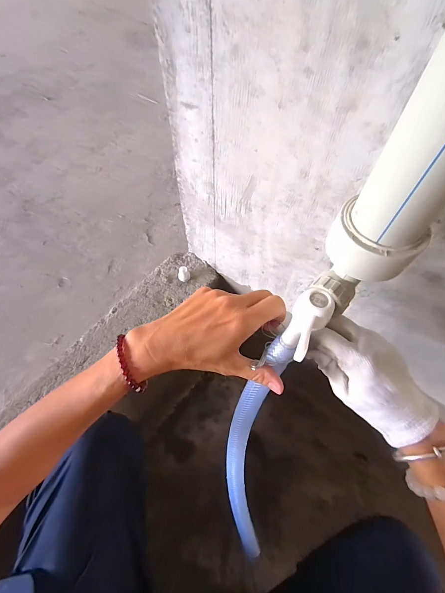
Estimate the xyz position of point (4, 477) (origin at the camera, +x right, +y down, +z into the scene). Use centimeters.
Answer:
(-18.5, 15.4, 23.0)

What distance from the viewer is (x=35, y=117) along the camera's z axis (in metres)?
1.346

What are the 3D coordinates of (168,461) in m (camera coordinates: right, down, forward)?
(-0.137, 0.415, 0.706)

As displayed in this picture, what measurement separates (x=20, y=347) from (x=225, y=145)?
82.1 centimetres

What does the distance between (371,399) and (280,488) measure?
1.953 feet

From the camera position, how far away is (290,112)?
285 millimetres

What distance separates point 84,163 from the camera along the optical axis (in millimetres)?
1298

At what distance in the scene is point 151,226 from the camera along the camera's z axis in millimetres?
1090

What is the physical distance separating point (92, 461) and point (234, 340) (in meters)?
0.278

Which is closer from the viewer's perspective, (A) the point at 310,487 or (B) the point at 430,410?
(B) the point at 430,410

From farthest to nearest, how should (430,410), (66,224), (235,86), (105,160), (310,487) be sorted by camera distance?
1. (105,160)
2. (66,224)
3. (310,487)
4. (235,86)
5. (430,410)

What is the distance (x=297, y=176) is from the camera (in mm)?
327

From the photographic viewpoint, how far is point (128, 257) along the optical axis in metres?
1.000

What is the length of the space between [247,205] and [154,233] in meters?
0.740

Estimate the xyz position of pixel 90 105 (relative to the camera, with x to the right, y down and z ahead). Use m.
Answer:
(-0.751, -1.078, 1.614)

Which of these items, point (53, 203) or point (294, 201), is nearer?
point (294, 201)

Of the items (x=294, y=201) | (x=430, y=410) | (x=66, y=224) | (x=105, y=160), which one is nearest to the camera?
(x=430, y=410)

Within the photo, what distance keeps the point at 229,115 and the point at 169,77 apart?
9.1 cm

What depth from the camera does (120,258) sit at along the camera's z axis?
99.7 cm

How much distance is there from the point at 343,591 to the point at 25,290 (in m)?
1.088

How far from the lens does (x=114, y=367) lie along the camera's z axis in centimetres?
24.5

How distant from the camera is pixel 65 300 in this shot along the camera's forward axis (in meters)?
0.918

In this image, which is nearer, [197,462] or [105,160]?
[197,462]
